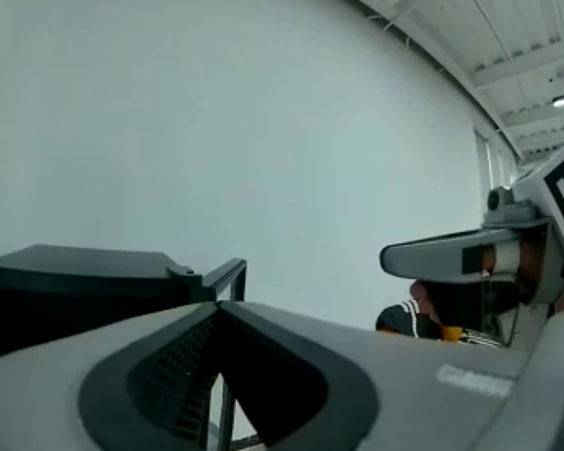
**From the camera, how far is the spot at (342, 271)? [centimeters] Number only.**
124.6

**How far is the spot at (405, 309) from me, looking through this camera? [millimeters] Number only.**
1541

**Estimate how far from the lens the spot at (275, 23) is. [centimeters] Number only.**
101.2

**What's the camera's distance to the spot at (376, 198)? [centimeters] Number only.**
138.8

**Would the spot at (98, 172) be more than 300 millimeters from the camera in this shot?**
yes

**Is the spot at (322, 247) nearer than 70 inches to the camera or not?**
yes

